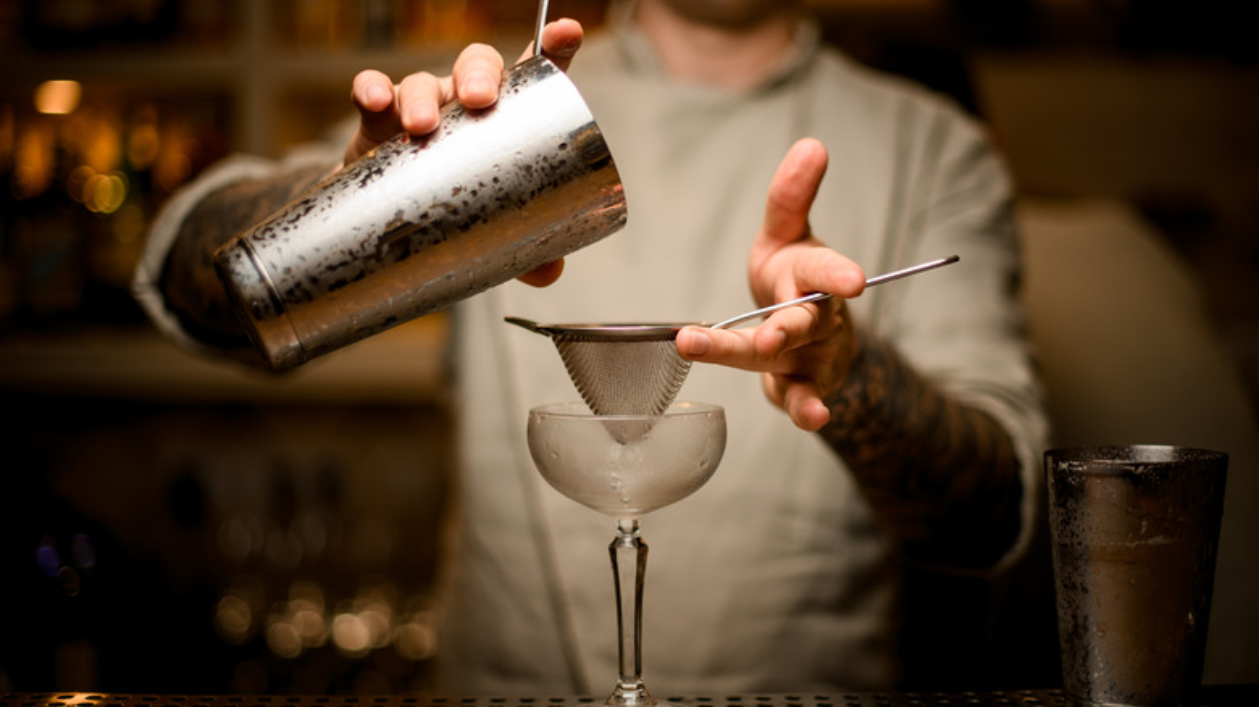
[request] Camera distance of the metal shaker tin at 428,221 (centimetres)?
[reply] about 76.6 centimetres
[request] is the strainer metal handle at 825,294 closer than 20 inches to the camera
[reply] no
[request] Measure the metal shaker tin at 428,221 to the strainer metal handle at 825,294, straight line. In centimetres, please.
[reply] about 18.7 centimetres
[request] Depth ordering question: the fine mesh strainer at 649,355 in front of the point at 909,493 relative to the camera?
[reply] yes
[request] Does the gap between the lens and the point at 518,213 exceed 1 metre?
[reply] no
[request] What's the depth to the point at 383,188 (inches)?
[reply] about 30.3 inches
